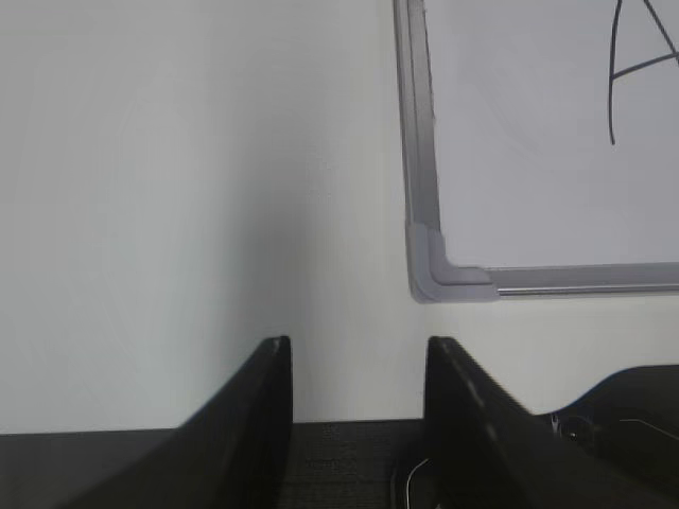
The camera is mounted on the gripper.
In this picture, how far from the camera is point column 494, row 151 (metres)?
0.330 metres
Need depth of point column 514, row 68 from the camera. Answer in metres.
0.342 metres
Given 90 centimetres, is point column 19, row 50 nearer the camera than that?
Yes
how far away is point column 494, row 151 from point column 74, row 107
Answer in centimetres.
27.8 centimetres
